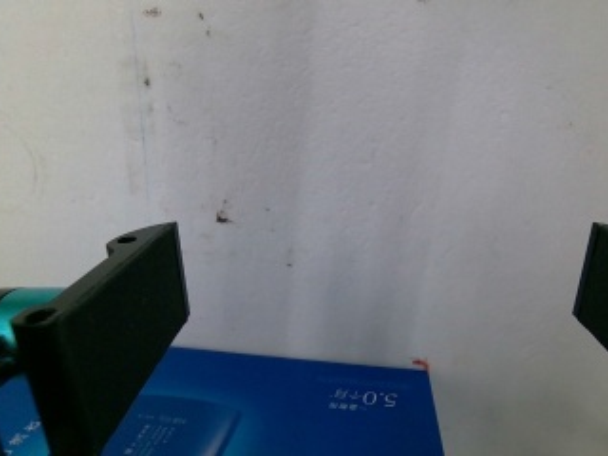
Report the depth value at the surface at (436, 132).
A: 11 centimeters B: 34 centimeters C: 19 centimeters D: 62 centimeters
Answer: C
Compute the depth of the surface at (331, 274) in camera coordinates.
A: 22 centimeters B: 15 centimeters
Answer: A
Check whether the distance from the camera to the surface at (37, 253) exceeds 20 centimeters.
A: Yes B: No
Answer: A
